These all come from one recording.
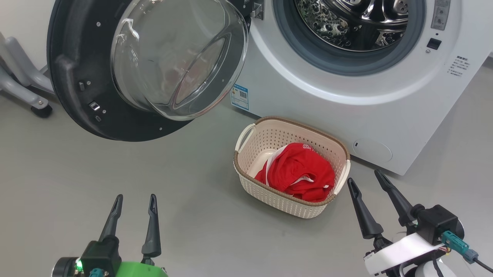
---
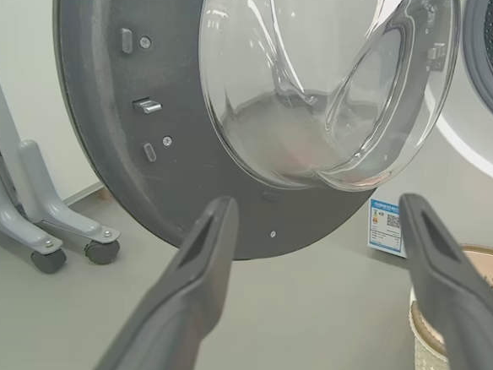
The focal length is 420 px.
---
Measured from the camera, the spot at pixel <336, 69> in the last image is 0.32 metres away.
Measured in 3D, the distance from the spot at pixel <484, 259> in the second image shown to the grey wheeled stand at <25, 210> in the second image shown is 0.93 metres.
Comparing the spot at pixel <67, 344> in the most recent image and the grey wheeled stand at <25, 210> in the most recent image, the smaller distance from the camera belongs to the spot at pixel <67, 344> in the most recent image.
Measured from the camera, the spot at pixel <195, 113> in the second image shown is 0.32 metres away.
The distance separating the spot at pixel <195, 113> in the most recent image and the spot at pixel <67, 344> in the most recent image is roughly 0.56 metres.
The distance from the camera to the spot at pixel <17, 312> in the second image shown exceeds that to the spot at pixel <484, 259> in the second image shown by 0.23 metres.
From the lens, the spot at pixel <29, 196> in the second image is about 0.98 metres away.
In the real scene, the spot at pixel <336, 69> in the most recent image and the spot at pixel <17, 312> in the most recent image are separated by 0.74 metres, point to point.
